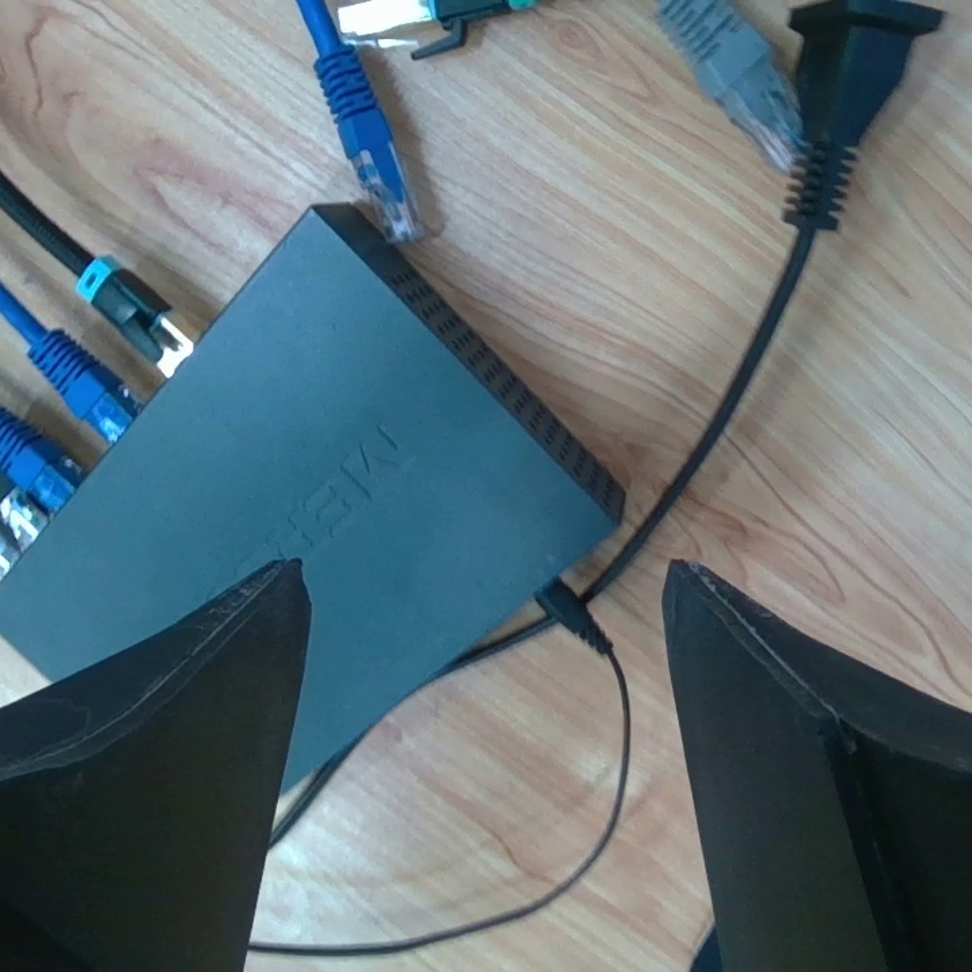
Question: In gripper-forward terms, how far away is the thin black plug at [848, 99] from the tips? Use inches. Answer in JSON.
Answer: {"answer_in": 3.1}

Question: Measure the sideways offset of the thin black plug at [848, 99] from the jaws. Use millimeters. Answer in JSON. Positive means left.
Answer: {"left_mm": -69}

